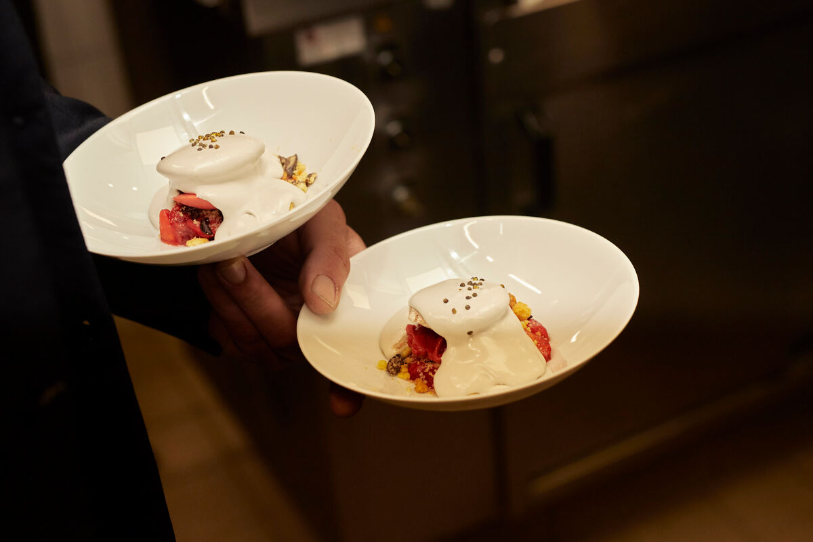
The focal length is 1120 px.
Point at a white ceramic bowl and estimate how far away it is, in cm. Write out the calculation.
Position in the image: (492, 253)
Edge pixels: (297, 330), (634, 269)
Size in the image = √((634 - 297)² + (330 - 269)²) = 342 px
True size ≈ 22.5 cm
Distance = focal length × true size / size in the image = 1120 × 22.5 / 342 = 73.7 cm
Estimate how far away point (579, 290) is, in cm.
71.6
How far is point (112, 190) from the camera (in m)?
0.755
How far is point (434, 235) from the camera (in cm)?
77.4
